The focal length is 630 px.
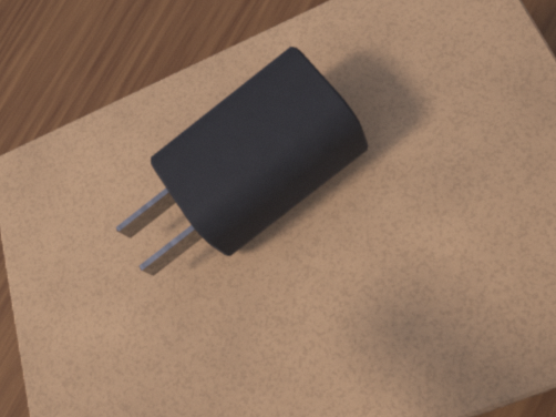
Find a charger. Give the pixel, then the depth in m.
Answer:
(251,159), 0.143 m

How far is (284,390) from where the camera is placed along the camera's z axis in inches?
5.83

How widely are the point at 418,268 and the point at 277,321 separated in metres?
0.036

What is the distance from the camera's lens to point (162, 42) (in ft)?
0.954

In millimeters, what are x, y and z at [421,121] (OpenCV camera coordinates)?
(36, -22, 160)

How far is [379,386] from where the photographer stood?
14.2cm

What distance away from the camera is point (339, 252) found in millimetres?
155

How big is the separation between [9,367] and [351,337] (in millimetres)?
175

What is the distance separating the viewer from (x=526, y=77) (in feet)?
0.512

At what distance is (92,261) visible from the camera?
0.174m

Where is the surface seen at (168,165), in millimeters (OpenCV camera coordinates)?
(-26, -10, 148)

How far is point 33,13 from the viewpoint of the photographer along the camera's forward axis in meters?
0.320

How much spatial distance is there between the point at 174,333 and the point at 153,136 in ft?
0.189

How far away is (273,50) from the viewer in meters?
0.179

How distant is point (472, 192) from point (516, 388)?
4.6cm

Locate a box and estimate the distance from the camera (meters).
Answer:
(346, 281), 0.152 meters
